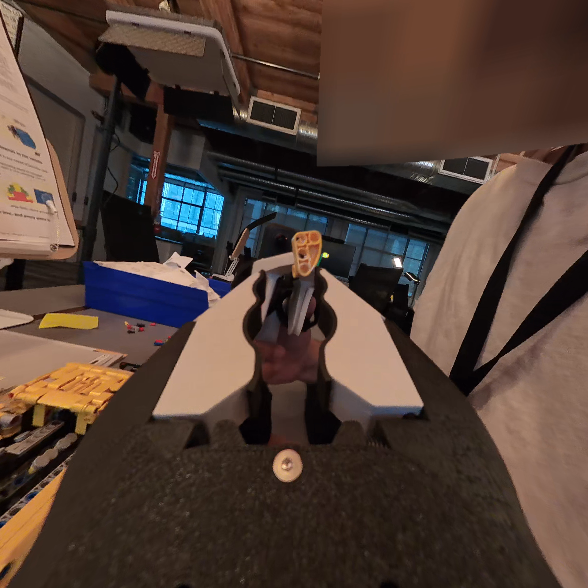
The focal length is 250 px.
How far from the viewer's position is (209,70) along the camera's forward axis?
26.09 inches

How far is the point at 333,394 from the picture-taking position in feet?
0.233

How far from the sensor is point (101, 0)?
2.740 m

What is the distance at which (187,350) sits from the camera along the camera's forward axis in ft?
0.266

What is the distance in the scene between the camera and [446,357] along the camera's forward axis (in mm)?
264

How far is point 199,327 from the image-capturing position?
0.091 m

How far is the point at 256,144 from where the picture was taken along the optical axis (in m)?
4.936

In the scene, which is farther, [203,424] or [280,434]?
[280,434]

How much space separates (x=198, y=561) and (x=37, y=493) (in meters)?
0.179

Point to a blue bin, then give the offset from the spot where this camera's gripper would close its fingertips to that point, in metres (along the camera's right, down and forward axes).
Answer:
(140,295), offset (-0.343, 0.019, 0.397)

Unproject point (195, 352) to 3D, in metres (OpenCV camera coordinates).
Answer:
(-0.032, 0.019, 0.080)

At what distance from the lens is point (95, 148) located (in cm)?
436.0

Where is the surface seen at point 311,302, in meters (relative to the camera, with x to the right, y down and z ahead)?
(0.017, 0.008, 0.242)

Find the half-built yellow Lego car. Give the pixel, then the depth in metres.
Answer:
[63,391], 0.190 metres

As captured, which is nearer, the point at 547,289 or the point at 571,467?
the point at 571,467

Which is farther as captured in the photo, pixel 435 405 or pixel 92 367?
pixel 92 367

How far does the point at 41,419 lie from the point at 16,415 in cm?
1.5

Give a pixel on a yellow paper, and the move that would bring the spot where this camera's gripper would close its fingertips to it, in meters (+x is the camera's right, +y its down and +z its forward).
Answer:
[68, 320], offset (-0.424, 0.065, 0.311)

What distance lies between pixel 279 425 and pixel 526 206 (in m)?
0.354

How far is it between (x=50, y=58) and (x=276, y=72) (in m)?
3.059
